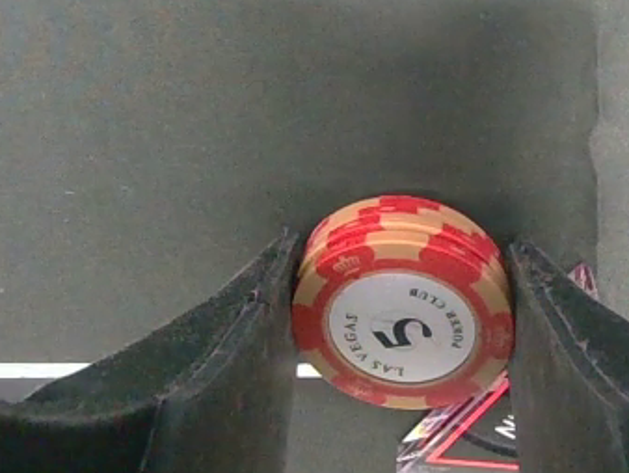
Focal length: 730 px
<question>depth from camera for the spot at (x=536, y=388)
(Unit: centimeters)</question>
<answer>About 11.2 centimeters.</answer>
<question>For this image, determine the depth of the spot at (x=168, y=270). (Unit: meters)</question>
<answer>About 0.167 meters.</answer>
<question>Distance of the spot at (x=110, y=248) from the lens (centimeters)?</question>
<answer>About 16.6 centimeters.</answer>
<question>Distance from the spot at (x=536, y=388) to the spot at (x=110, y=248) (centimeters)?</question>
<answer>About 9.7 centimeters.</answer>
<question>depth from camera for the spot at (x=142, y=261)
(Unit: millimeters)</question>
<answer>About 166 millimeters.</answer>
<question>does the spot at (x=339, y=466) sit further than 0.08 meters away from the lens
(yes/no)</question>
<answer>Yes.</answer>
